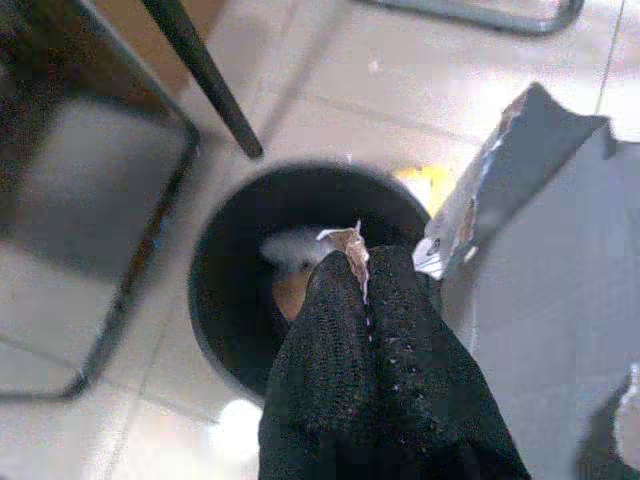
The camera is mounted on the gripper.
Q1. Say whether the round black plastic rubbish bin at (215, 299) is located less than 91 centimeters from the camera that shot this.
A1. yes

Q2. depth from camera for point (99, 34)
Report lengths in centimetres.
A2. 45.5 centimeters

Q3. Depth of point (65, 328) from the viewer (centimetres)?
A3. 66.2 centimeters

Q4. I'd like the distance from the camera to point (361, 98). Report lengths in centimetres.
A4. 72.0 centimeters

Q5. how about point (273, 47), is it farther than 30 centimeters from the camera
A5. yes

